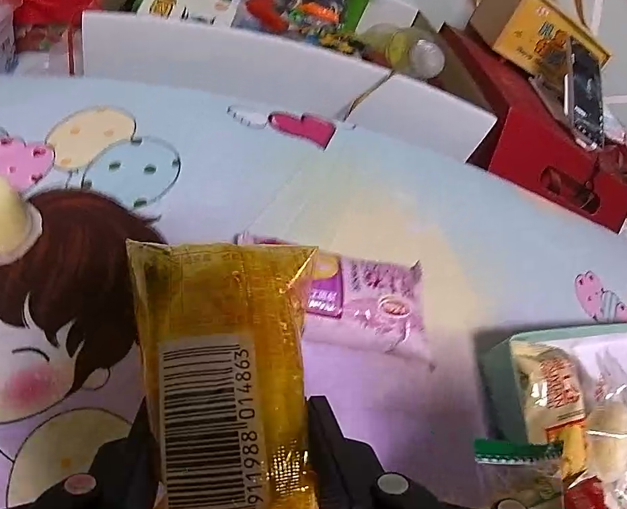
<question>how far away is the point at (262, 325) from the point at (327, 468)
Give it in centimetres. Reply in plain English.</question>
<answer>Straight-line distance, the point at (327, 468) to the point at (262, 325): 4.2 centimetres.</answer>
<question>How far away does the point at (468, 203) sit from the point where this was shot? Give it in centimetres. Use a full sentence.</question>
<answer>The point at (468, 203) is at a depth of 34.6 centimetres.</answer>
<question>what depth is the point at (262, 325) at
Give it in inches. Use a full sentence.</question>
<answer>The point at (262, 325) sits 4.3 inches from the camera.</answer>
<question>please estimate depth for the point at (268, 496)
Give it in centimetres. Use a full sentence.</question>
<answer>Looking through the camera, the point at (268, 496) is about 8.6 centimetres away.</answer>
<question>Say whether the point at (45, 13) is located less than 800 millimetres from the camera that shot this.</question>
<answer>yep</answer>
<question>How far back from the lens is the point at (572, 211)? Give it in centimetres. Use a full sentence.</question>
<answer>From where the picture was taken, the point at (572, 211) is about 51.6 centimetres away.</answer>
